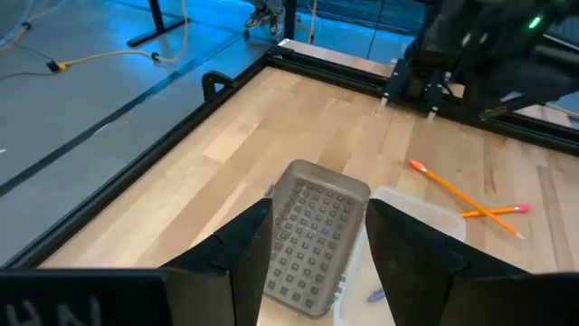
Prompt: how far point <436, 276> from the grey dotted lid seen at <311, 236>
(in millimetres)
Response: Roughly 363 millimetres.

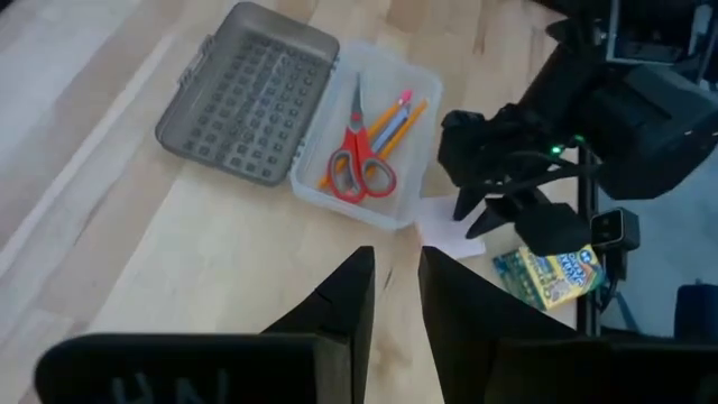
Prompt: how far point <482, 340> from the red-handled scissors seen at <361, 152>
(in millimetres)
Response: Roughly 379 millimetres.

